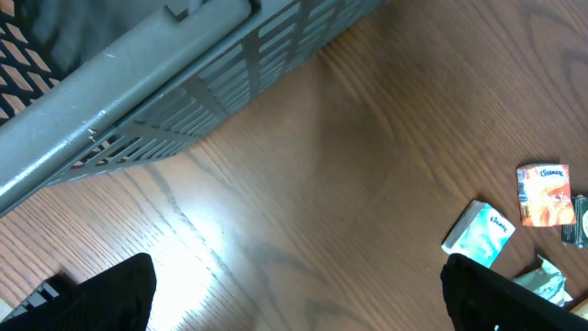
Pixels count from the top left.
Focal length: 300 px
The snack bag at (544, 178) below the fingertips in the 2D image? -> No.
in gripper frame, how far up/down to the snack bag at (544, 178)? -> You'd move 9.7 cm down.
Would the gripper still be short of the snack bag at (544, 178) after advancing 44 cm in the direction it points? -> no
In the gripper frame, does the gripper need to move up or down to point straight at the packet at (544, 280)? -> It's down in the gripper's frame.
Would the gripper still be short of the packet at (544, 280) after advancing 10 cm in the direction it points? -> yes
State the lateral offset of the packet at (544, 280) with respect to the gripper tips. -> About 29.9 cm to the right, I think.
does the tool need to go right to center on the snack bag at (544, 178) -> yes
